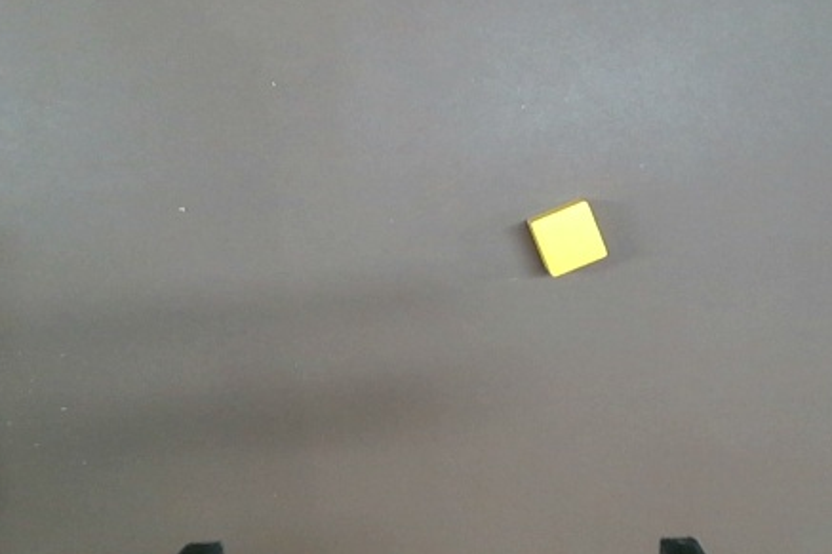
For my lab report, what is the width of the block @ (x=566, y=233)? (Unit: m) No need to be exact.
0.05 meters
So how far away from us is the block @ (x=566, y=233) in this picture? (Unit: m) No need to be exact.
0.62 meters
